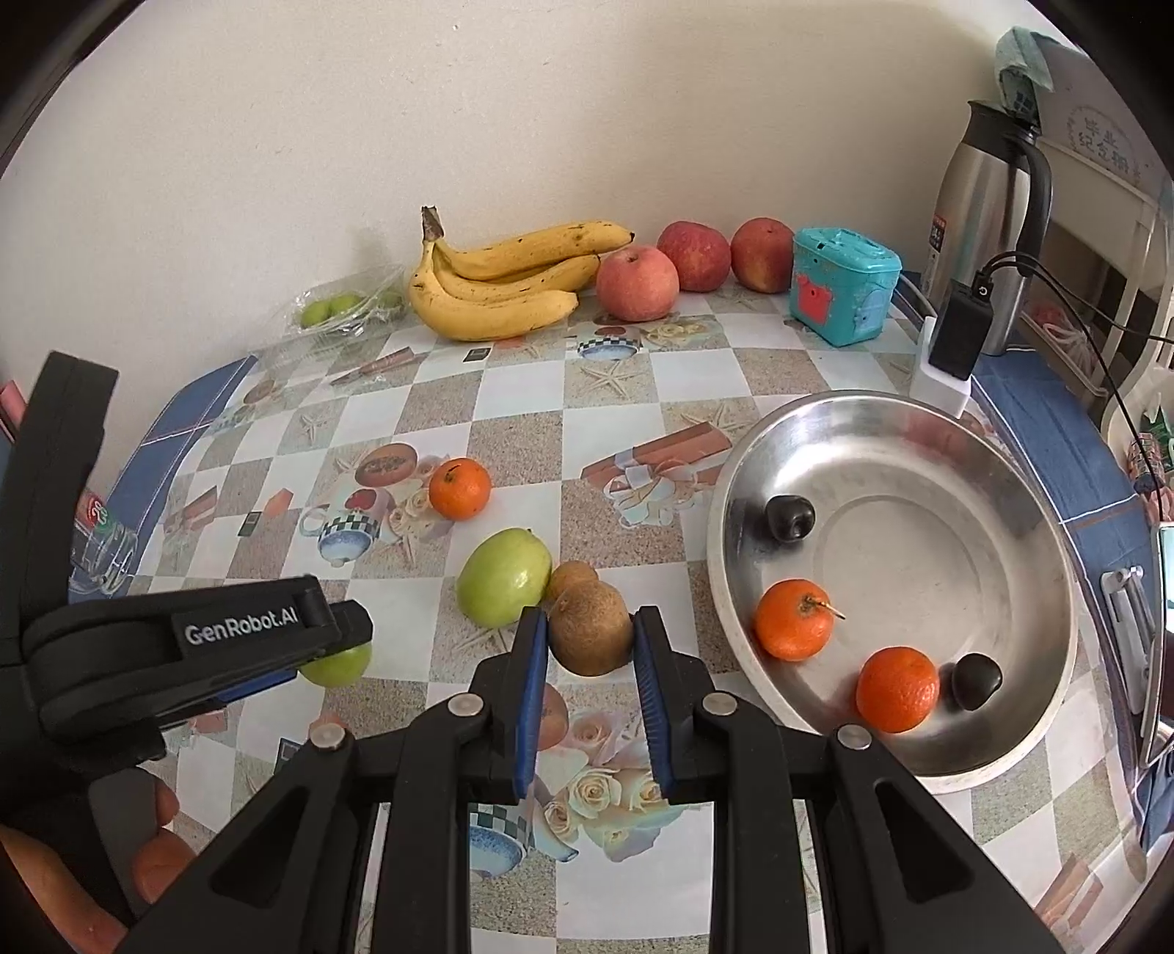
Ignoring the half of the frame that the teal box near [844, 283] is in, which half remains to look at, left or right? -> Left
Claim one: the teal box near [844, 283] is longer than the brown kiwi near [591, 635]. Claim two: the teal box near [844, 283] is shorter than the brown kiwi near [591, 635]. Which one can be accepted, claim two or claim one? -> Claim one
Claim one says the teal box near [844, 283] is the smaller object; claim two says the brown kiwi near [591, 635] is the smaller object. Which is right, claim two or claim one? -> Claim two
